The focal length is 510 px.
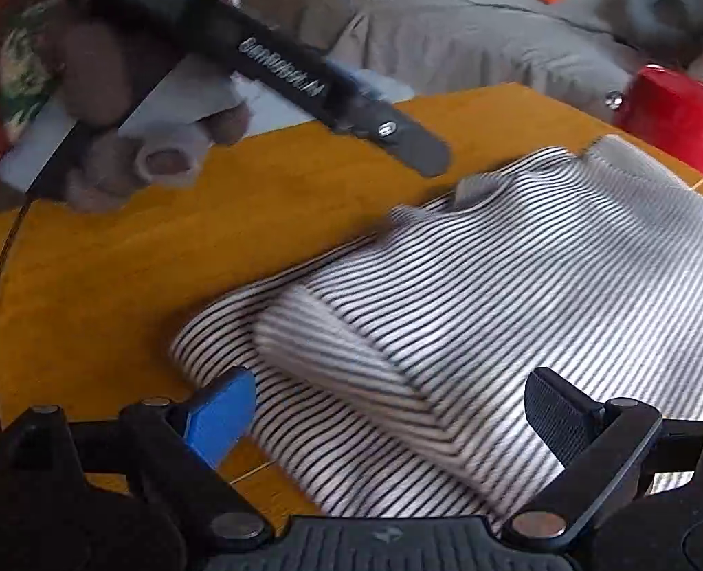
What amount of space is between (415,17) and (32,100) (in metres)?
1.330

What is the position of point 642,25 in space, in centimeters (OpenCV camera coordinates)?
(85.6, -76.5, 119.3)

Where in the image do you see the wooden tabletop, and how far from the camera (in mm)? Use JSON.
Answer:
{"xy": [120, 263], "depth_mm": 273}

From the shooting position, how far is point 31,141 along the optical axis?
8.19 inches

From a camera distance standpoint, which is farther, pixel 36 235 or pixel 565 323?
pixel 36 235

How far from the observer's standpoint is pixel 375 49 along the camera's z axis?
140.7 cm

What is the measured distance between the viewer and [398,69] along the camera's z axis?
4.481 feet

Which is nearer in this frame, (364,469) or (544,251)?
(364,469)

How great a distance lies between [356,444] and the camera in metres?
0.182

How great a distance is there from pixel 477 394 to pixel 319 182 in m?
0.219

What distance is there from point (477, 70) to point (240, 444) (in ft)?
3.936

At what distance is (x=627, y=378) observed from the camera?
0.631ft

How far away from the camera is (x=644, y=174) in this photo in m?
0.314

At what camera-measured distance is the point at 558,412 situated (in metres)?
0.114

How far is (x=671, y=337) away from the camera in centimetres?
20.8

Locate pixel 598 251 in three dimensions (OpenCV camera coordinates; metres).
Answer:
(0.130, -0.017, 0.248)

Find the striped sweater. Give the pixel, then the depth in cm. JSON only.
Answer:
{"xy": [518, 297], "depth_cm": 21.8}

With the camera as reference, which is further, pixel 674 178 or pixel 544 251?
pixel 674 178

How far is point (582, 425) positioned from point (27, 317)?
0.261 metres

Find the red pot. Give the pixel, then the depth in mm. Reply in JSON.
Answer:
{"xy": [690, 132], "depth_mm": 576}
